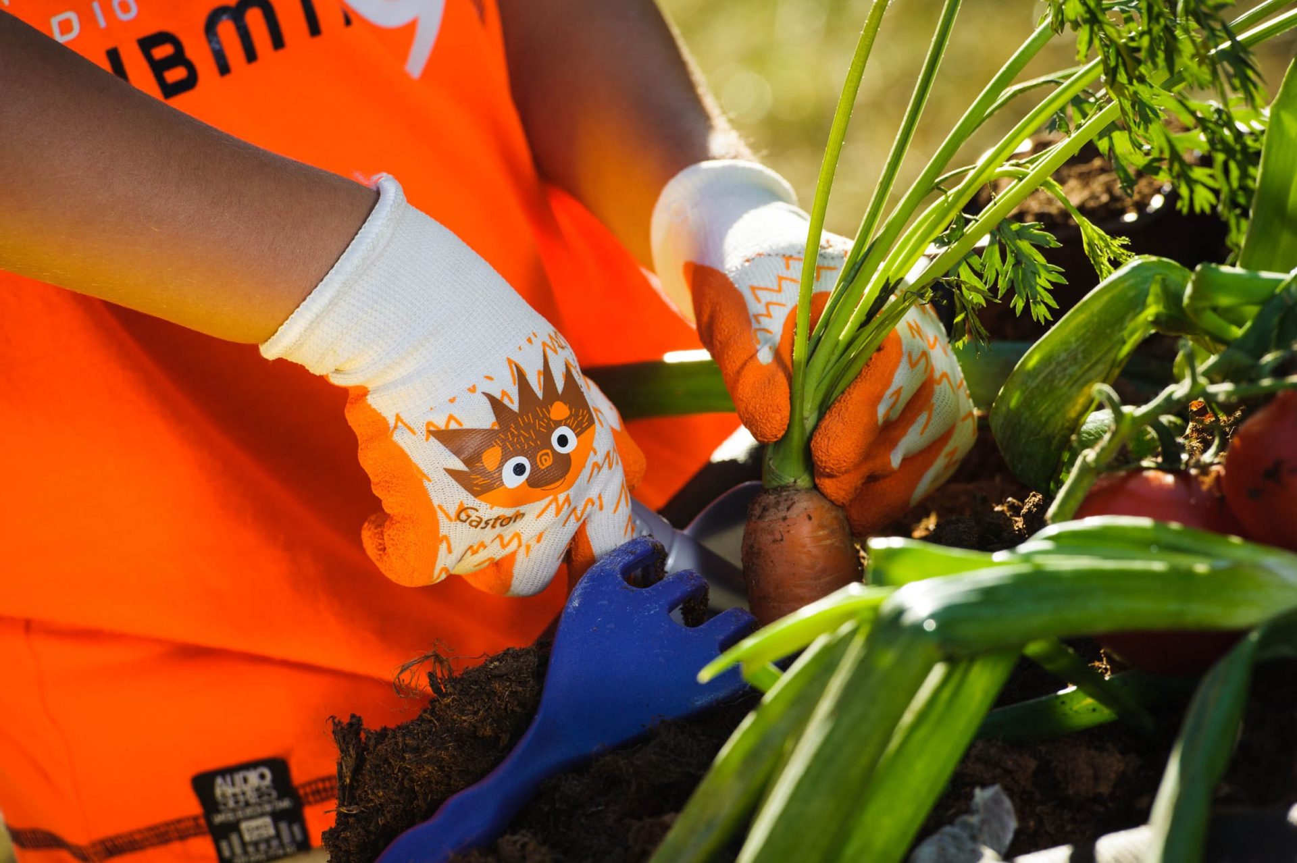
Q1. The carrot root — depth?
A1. ~20 inches

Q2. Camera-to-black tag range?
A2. ~22 inches

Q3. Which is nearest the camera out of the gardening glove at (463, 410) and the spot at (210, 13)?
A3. the gardening glove at (463, 410)

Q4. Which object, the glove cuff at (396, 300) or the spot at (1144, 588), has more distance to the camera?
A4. the glove cuff at (396, 300)

